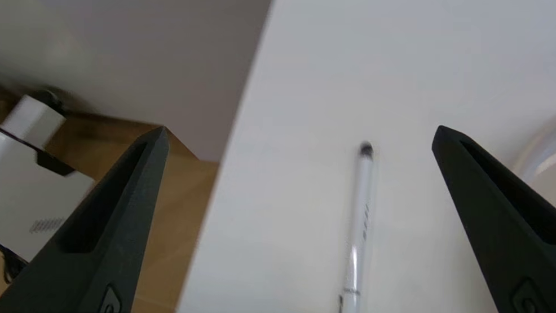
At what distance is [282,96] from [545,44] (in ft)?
0.625

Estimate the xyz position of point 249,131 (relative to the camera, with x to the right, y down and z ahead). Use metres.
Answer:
(-0.021, -0.018, 0.271)

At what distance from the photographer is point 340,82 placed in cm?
27.3

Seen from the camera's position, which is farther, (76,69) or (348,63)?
(76,69)

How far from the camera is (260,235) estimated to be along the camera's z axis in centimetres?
23.9

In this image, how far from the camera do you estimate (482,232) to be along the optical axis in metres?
0.096

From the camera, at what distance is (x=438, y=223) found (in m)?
0.222

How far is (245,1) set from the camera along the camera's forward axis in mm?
440

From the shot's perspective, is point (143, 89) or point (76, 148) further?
point (76, 148)

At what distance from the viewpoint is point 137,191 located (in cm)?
9.4

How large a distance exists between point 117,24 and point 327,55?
42.4 cm

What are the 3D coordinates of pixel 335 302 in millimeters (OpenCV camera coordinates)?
(34, 86, 215)

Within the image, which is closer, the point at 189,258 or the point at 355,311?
the point at 355,311

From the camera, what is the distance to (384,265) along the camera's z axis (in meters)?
0.218

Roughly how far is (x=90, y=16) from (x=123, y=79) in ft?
0.816

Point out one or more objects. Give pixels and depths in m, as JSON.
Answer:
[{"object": "pen", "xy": [360, 227], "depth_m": 0.226}]

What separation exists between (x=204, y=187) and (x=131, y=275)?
1.020 metres

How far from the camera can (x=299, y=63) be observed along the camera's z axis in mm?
286
